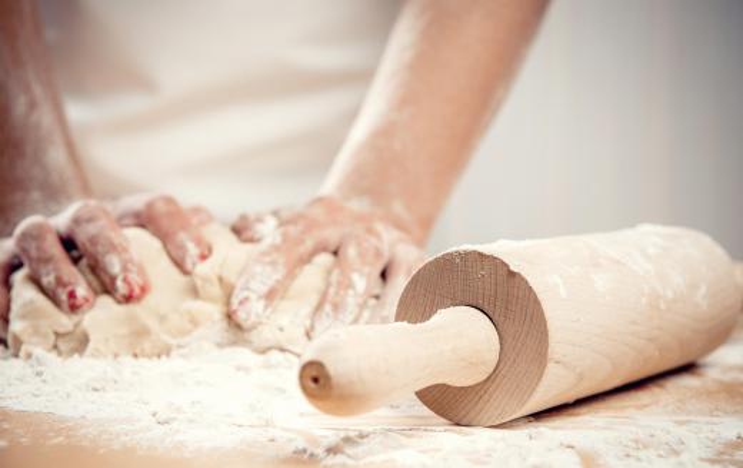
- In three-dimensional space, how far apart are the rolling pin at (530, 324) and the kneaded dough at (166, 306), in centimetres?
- 25.8 centimetres.
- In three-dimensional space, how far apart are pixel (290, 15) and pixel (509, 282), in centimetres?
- 47.5 centimetres.
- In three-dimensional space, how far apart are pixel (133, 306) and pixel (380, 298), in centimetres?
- 14.5 centimetres.
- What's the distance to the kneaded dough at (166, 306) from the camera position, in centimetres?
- 69.1 centimetres.
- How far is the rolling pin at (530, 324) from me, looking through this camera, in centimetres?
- 51.7 centimetres.
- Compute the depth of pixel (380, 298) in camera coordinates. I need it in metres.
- 0.705 metres.
